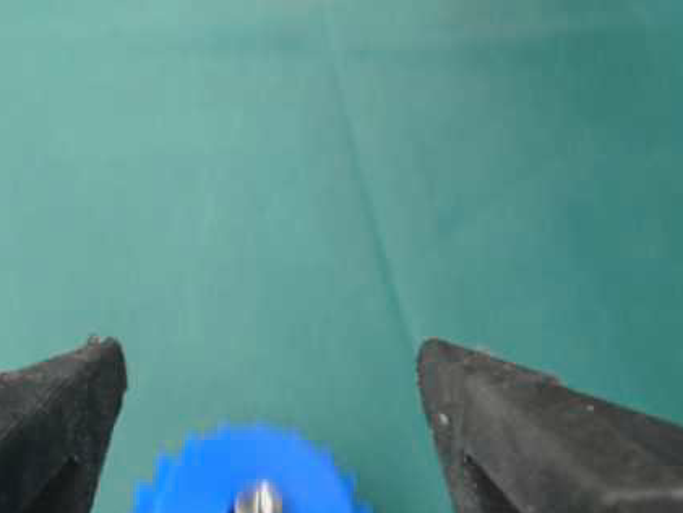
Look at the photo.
Point to the shaft.
x=258, y=510
the spot at x=610, y=0 further from lens than the spot at x=313, y=351
(Y/N)
Y
